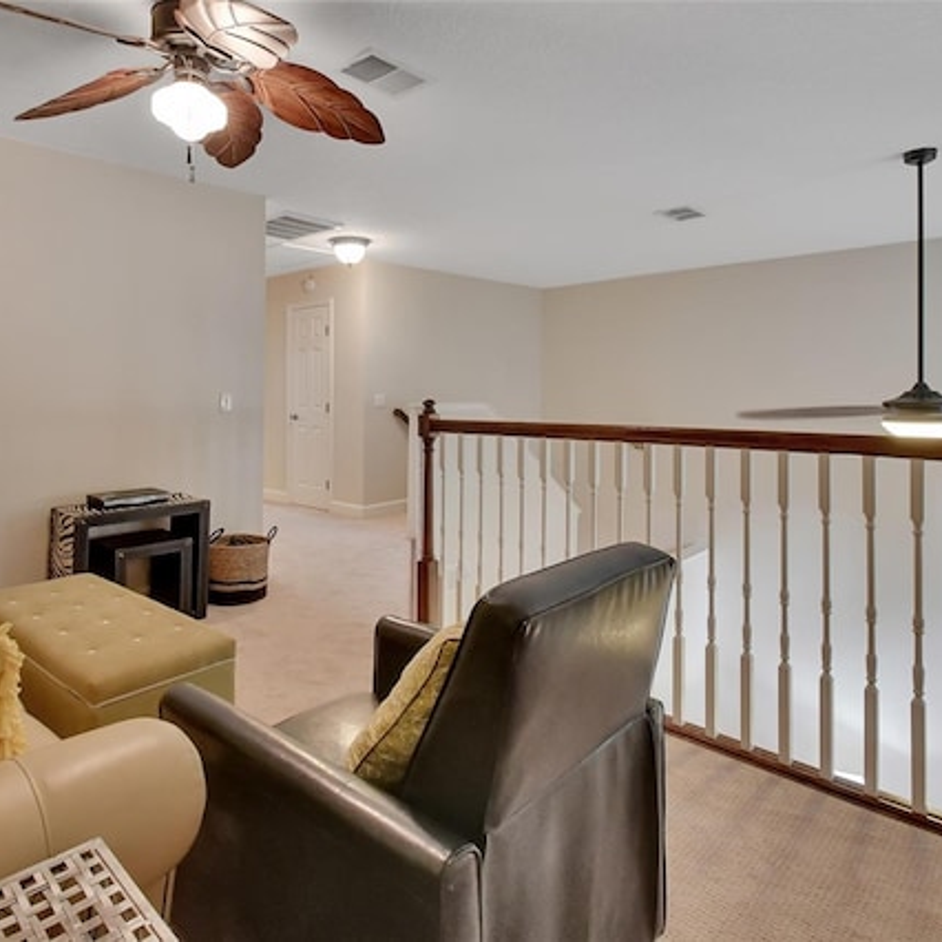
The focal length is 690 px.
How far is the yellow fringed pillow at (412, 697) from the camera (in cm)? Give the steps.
Edge pixels: (448, 626), (374, 786)
Actual span ≈ 28.2 cm
Apparent span = √((448 - 374)² + (786 - 626)²) = 176 px
Distance = focal length · actual span / apparent span = 690 · 28.2 / 176 = 110.6 cm
